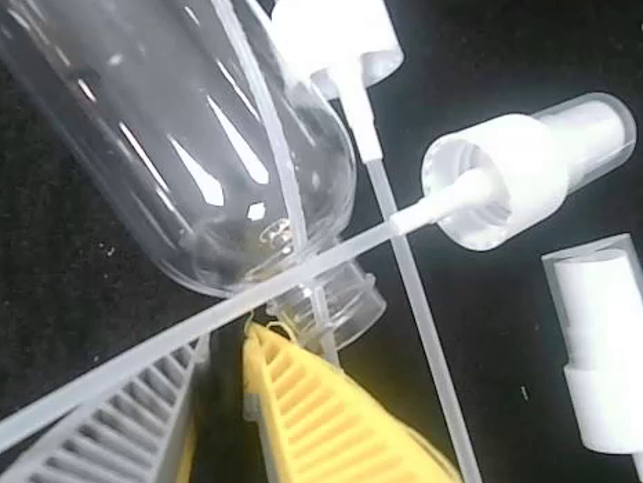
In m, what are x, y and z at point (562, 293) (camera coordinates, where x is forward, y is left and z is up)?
(0.139, -0.052, -0.011)

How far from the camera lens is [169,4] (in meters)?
0.10

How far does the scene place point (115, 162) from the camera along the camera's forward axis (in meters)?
0.11

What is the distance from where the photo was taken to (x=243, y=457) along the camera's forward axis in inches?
5.26

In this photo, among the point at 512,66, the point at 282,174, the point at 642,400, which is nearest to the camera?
the point at 282,174

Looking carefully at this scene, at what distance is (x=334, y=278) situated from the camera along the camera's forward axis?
0.12m

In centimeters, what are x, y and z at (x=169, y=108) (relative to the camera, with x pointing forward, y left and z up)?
(10.3, 2.5, 2.2)

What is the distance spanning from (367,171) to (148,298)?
0.06 m

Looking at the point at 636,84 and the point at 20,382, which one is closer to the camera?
the point at 20,382

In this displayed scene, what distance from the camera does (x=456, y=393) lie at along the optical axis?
14.1 centimetres

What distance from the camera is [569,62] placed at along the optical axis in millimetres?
152

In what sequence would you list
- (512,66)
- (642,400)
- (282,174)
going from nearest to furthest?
(282,174) → (642,400) → (512,66)

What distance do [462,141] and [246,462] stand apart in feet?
0.27

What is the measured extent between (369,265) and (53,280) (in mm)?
69

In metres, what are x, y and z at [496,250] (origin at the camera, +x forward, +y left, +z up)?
(0.146, -0.040, -0.002)

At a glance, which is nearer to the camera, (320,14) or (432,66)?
(320,14)

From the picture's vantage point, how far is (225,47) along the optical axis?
107 millimetres

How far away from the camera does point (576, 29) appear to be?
6.04 inches

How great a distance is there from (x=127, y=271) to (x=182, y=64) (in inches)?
2.01

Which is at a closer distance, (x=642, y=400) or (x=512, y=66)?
(x=642, y=400)

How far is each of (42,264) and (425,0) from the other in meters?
0.11

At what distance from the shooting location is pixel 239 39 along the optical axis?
0.356 feet

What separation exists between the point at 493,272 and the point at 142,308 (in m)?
0.08
